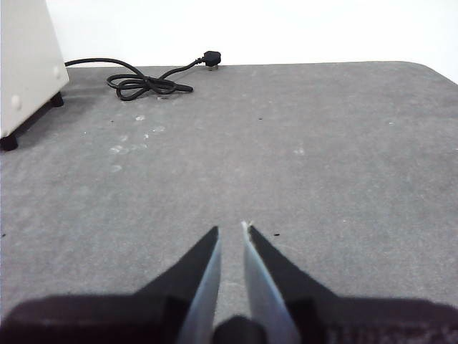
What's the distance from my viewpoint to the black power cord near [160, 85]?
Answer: 57.3 cm
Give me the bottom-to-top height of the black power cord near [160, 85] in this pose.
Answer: 2.9 cm
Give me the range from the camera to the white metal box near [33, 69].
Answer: 44.4 cm
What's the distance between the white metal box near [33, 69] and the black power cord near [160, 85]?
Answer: 19.4 cm
